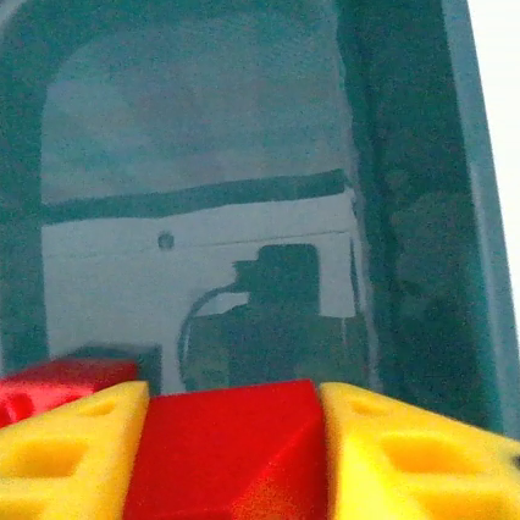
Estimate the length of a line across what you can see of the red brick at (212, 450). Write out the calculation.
True span ≈ 3.2 cm
Edges: (138, 450), (326, 450)
Span in the image = 326 − 138 = 188 px
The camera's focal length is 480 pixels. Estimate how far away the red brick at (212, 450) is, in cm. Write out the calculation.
Distance = focal length × true span / span in the image = 480 × 3.2 / 188 = 8.2 cm
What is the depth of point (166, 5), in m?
0.178
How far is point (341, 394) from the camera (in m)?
0.083
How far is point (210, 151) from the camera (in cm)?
17.1
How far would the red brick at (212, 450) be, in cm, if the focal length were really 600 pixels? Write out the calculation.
Distance = focal length × true span / span in the image = 600 × 3.2 / 188 = 10.2 cm
